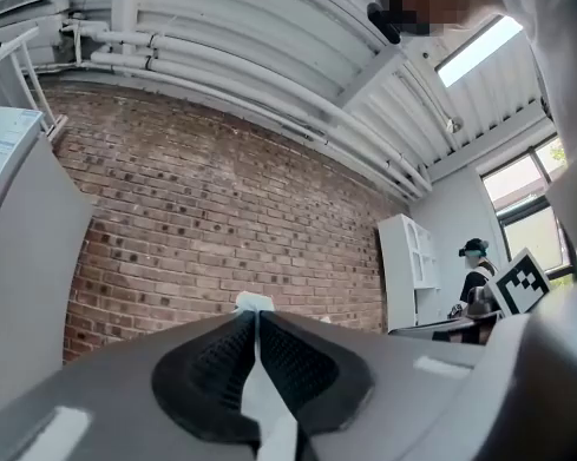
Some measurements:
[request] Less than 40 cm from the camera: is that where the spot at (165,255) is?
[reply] No.
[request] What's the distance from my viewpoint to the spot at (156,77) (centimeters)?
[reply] Approximately 76.3 cm.
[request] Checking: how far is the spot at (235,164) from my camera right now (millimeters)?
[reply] Approximately 1108 mm.
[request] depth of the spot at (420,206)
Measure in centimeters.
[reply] Approximately 255.0 cm.
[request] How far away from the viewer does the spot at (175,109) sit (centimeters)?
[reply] Approximately 96.9 cm.
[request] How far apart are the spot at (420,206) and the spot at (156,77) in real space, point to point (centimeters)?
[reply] Approximately 350.9 cm.
